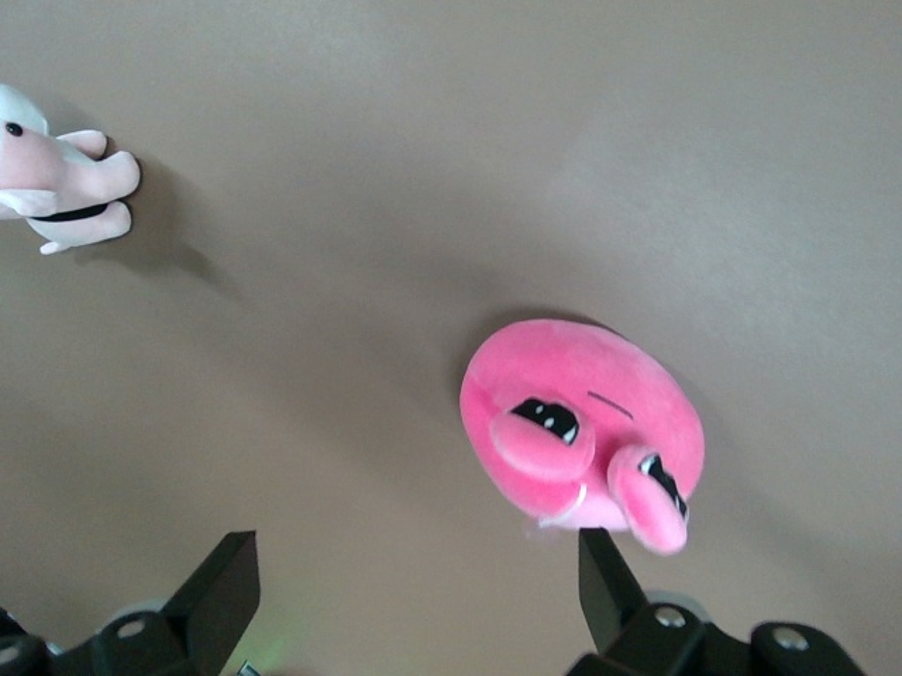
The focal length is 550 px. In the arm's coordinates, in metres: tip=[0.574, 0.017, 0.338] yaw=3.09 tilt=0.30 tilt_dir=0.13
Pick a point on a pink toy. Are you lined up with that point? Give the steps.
Pink toy: pixel (581, 426)
Where the gripper would land: (532, 371)
Error right in the picture ≈ 0.037 m
Error up in the picture ≈ -0.019 m
Picture right, in the arm's axes = (cos(yaw), sin(yaw)) = (cos(3.09), sin(3.09)) = (-0.999, 0.052)
Picture up, in the arm's axes = (-sin(yaw), cos(yaw)) = (-0.052, -0.999)
Move = error right · picture right + error up · picture up = 0.037 · (-0.999, 0.052) + (-0.019) · (-0.052, -0.999) = (-0.036, 0.021) m
New position = tip + move = (0.574, 0.017) + (-0.036, 0.021) = (0.538, 0.038) m
Distance to move = √((-0.036)² + 0.021²) = 0.042 m
Lined up (within 0.02 m)? 0.042 ≥ 0.02, so no
